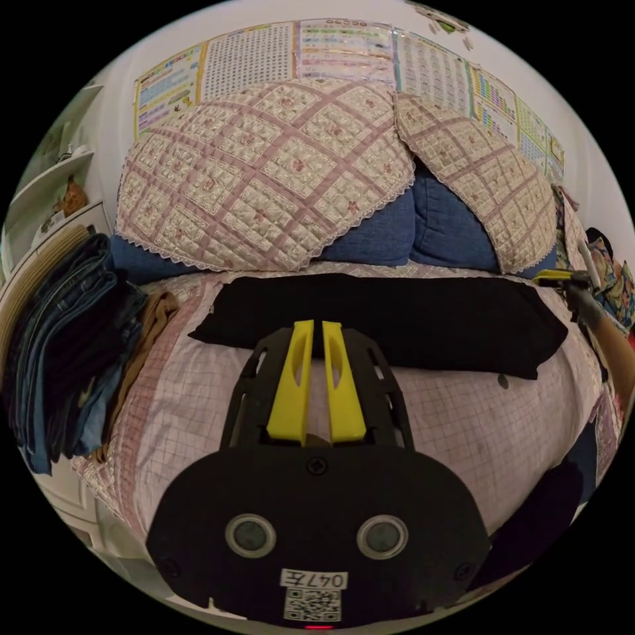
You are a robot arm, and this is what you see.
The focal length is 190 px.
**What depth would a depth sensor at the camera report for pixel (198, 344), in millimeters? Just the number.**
405

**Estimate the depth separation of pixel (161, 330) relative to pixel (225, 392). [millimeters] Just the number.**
105

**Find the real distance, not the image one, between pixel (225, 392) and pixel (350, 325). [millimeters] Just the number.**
319

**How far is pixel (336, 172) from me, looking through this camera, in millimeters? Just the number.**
482

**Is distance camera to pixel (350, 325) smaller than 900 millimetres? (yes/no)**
Yes

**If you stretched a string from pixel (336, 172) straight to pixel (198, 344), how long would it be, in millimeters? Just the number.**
644

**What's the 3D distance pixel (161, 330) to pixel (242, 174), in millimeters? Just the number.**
547

